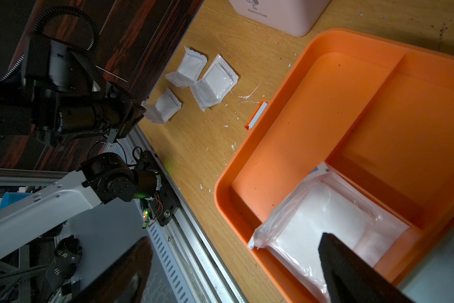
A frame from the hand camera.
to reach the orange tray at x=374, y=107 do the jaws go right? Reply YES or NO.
YES
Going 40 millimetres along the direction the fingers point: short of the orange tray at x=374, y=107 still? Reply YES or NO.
YES
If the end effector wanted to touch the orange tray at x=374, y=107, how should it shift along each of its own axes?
right 132 millimetres, up 43 millimetres and forward 102 millimetres
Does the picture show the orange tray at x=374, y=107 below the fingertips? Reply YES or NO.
NO
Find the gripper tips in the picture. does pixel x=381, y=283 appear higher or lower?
lower
